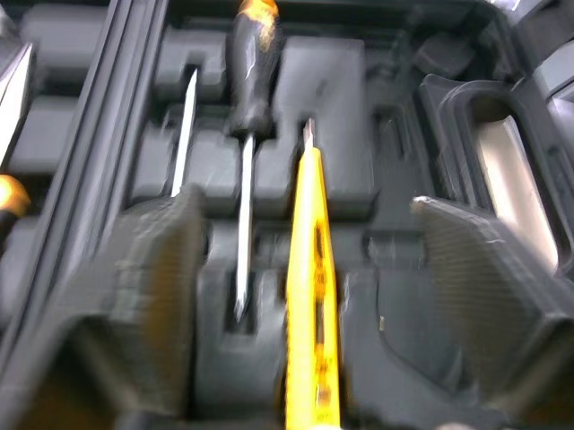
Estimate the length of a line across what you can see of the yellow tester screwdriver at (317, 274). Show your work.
Physical size ≈ 1.5 cm
Opposite edges: (287, 275), (335, 274)
Apparent size = √((335 - 287)² + (275 - 274)²) = 48 px
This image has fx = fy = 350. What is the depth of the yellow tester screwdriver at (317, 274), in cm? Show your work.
Distance from the camera = focal length × physical size / apparent size = 350 × 1.5 / 48 = 10.9 cm
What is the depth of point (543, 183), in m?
0.155
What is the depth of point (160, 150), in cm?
13.3
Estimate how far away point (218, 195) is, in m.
0.129
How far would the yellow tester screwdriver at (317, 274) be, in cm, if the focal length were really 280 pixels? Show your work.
Distance from the camera = focal length × physical size / apparent size = 280 × 1.5 / 48 = 8.8 cm
